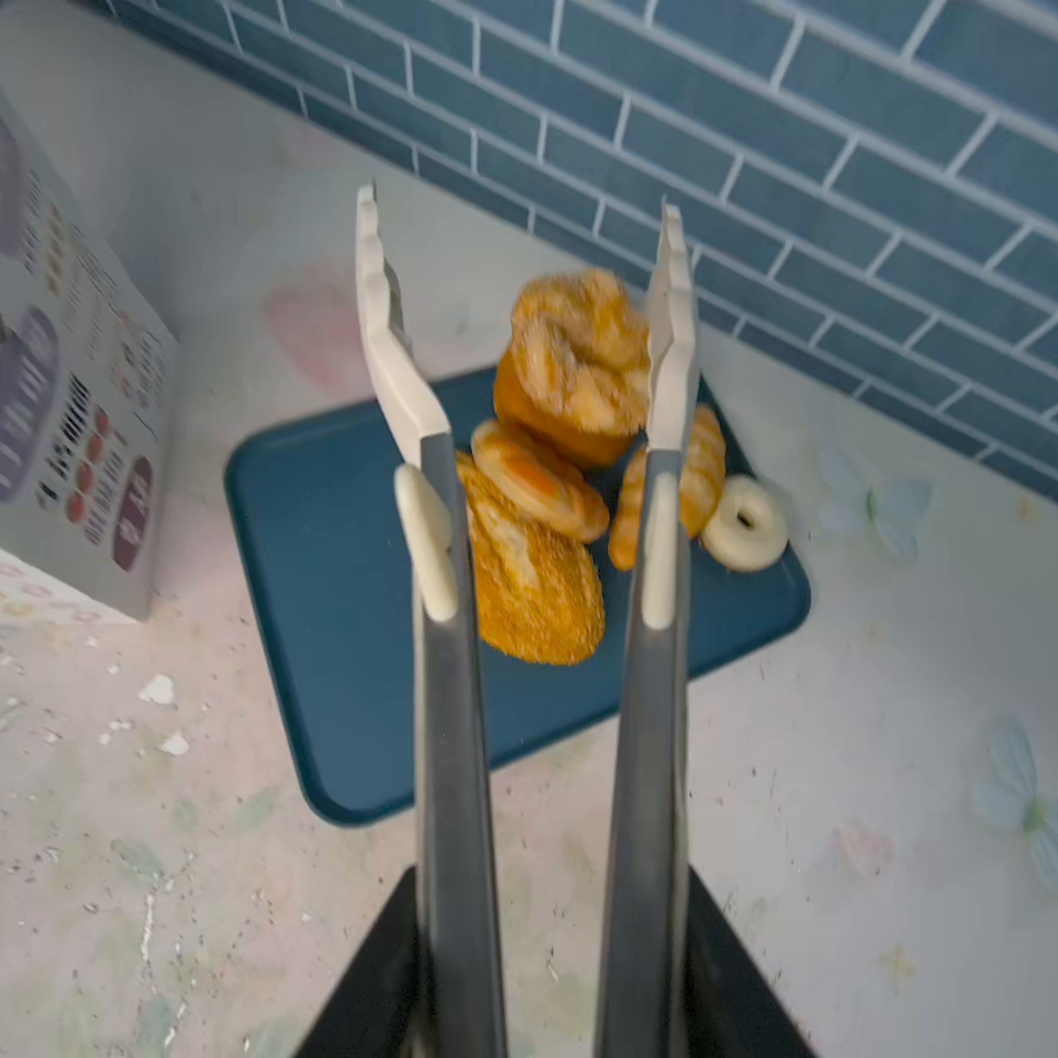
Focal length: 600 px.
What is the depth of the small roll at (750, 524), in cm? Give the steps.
Physical size ≈ 6.5 cm
Endpoints: (732, 569), (766, 489)
Size in the image = √((766 - 732)² + (569 - 489)²) = 87 px
Distance from the camera = focal length × physical size / size in the image = 600 × 6.5 / 87 = 44.8 cm
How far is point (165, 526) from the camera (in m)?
0.416
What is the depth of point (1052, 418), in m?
0.495
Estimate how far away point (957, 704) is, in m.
0.461
